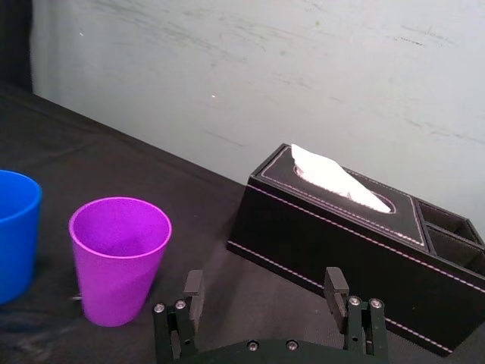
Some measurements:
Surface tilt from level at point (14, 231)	84°
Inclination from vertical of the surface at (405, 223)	89°
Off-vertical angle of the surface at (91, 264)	7°
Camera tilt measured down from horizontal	28°
